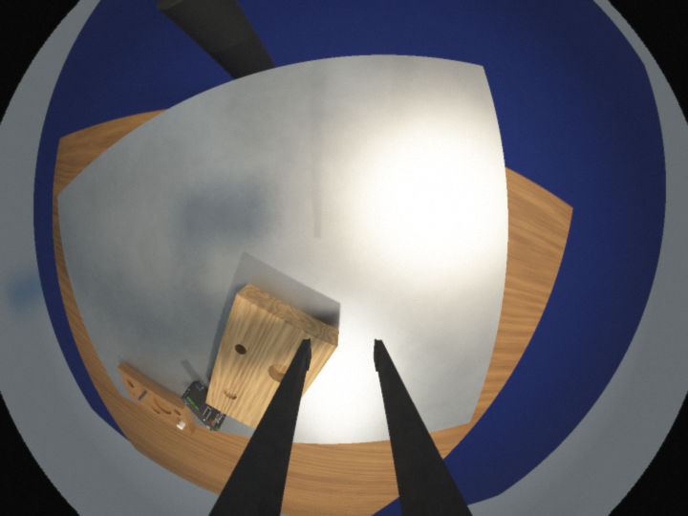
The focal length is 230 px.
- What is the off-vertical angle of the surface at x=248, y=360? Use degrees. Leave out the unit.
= 90
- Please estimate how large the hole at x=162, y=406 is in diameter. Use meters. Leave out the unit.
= 0.036
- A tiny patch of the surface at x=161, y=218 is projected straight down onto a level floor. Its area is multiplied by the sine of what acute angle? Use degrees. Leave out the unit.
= 90
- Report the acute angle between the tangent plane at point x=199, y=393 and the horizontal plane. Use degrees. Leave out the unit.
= 90
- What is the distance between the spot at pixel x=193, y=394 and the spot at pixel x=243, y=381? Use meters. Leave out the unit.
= 0.091
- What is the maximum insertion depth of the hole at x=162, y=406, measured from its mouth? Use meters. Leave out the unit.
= 0.004
